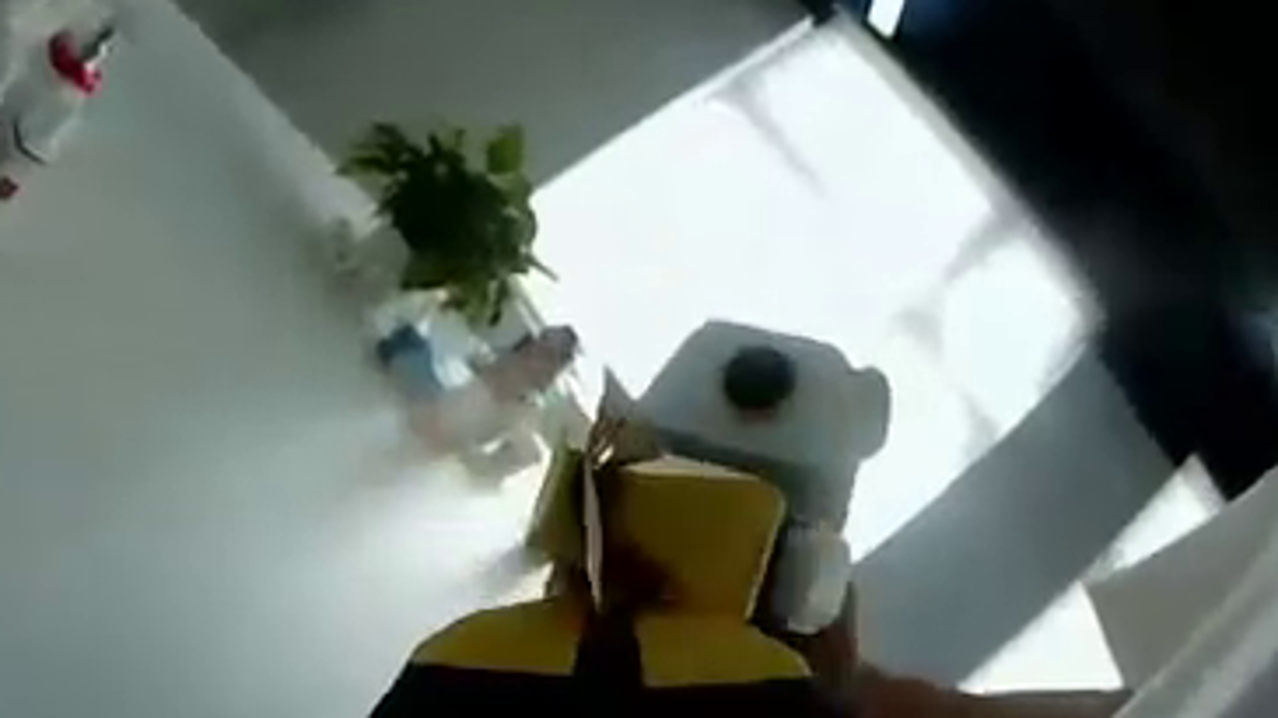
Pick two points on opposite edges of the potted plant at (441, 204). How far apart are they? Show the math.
Real span: about 29.8 cm
Edge pixels: (430, 134), (460, 313)
Span in pixels = sqrt((460 - 430)^2 + (313 - 134)^2) = 181 px
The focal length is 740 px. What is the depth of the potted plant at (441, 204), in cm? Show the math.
Distance from the camera = focal length * real span / span in pixels = 740 * 29.8 / 181 = 121.8 cm
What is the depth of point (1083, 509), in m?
2.322
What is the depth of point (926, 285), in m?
2.564
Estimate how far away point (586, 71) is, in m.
2.804
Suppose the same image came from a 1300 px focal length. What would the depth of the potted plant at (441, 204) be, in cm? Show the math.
Distance from the camera = focal length * real span / span in pixels = 1300 * 29.8 / 181 = 214.0 cm
